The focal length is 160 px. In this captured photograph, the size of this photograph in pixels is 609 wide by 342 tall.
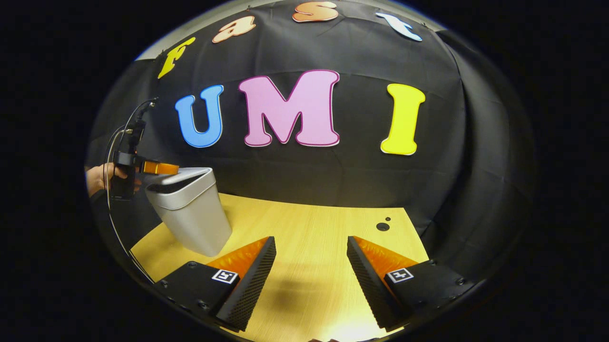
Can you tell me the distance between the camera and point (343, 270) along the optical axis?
360mm

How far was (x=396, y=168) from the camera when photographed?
0.54 m

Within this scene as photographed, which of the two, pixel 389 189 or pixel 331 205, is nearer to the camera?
pixel 389 189

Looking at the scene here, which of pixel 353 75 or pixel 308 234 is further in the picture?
pixel 308 234

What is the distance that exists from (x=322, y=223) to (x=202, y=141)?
0.69m

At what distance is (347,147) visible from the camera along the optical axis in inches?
20.88

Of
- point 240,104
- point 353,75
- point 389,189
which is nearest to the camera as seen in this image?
point 353,75

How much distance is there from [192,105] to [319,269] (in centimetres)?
89.5

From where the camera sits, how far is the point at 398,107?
1.366ft

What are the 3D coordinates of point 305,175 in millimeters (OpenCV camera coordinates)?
(-3, 3, 621)

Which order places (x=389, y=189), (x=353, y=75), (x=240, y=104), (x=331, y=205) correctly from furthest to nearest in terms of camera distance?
1. (x=331, y=205)
2. (x=389, y=189)
3. (x=240, y=104)
4. (x=353, y=75)

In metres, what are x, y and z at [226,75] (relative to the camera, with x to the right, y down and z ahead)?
(-0.326, -0.465, 0.425)

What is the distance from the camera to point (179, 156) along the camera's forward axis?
64.0cm

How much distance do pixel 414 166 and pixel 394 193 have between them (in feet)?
0.54

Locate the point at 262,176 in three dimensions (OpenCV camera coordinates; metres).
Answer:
(-0.194, 0.008, 0.658)

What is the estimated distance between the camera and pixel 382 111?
438 mm

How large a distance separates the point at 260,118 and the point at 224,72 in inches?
12.18

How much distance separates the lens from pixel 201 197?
1.193 feet

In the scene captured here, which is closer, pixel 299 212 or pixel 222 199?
pixel 299 212

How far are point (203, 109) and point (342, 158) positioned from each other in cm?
64.5

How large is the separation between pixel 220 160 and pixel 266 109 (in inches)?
14.02

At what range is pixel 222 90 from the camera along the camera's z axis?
18.06 inches

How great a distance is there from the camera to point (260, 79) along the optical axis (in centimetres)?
43.0
